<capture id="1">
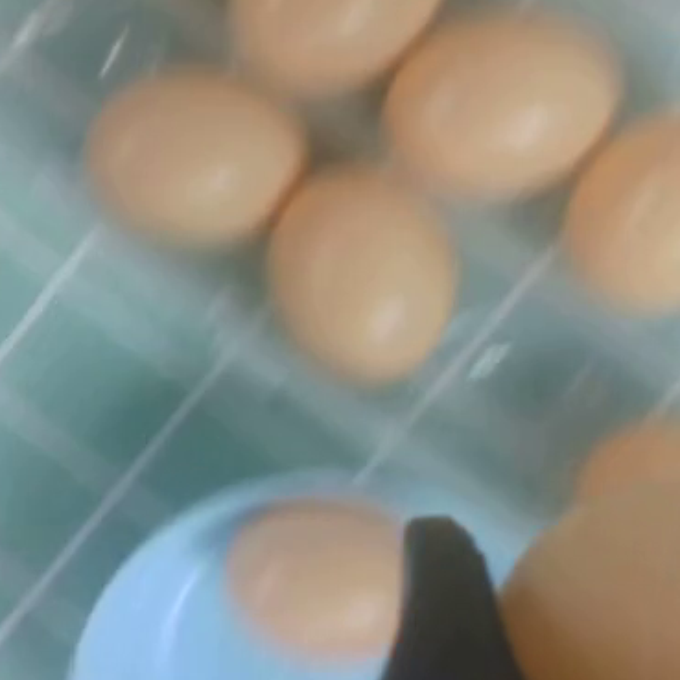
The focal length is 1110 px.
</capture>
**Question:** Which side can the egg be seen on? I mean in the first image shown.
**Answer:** right

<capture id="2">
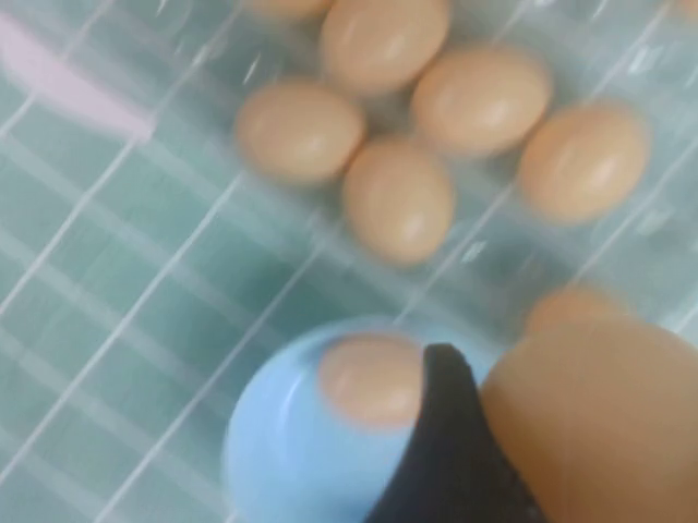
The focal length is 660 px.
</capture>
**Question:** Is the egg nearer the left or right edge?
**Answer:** right

